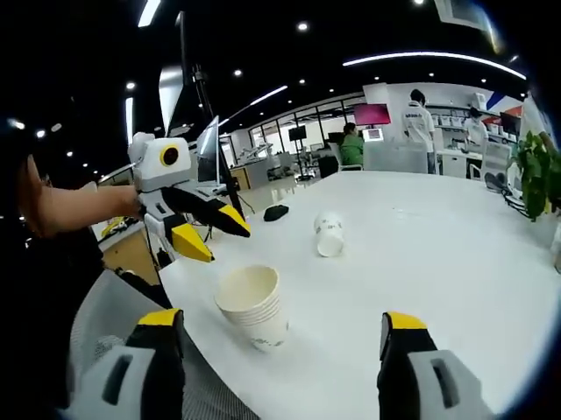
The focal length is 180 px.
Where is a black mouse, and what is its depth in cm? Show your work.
Position in the image: (273, 213)
Edge pixels: (263, 218), (287, 206)
Span in the image = sqrt((287 - 263)^2 + (218 - 206)^2) = 27 px
Physical span ≈ 9.6 cm
Depth = focal length * physical span / span in the image = 180 * 9.6 / 27 = 64.0 cm
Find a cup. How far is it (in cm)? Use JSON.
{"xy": [246, 297], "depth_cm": 20.2}
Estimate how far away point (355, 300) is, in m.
0.257
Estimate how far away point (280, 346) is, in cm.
21.2
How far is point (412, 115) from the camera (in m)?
1.479
